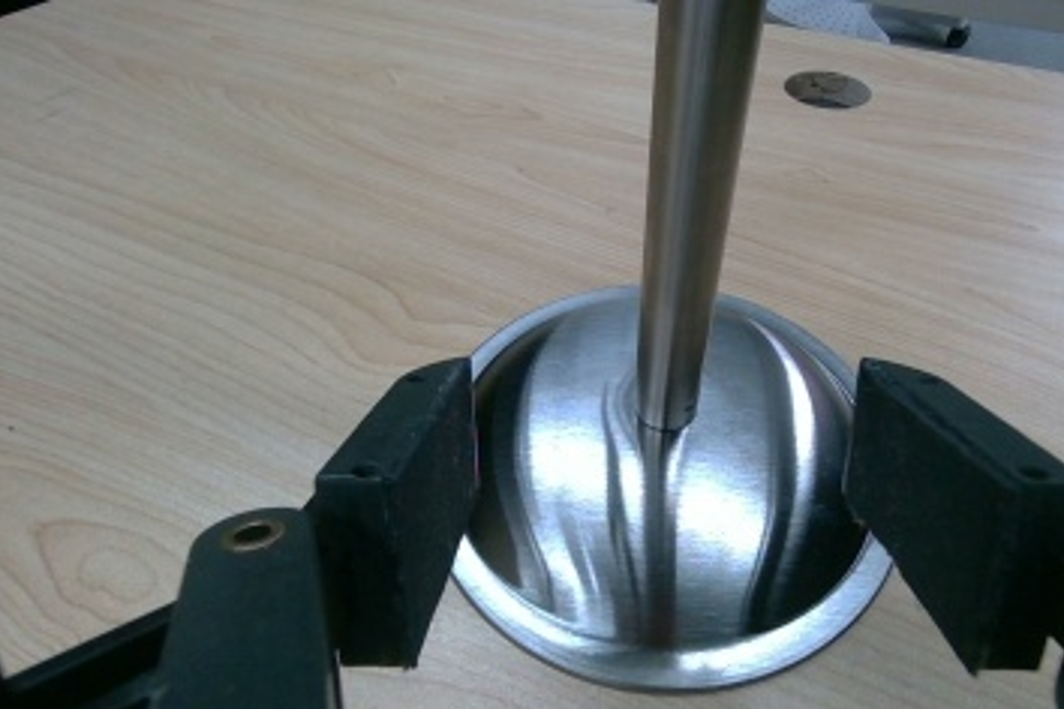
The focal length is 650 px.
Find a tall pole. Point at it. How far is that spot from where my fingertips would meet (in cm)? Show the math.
Where the fingertips would meet: at (656, 410), depth ≈ 11.2 cm
Tall pole: at (710, 37), depth ≈ 11.1 cm
Forward = object depth − fingertip depth = 11.1 − 11.2 = -0.1 cm
Right of the fingertips ≈ 0.9 cm
Down from the fingertips ≈ -6.4 cm
Distance = √(forward² + right² + down²) = √((-0.1)² + 0.9² + (-6.4)²) = 6.5 cm
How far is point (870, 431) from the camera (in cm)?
9.6
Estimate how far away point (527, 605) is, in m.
0.167
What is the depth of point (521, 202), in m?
0.298
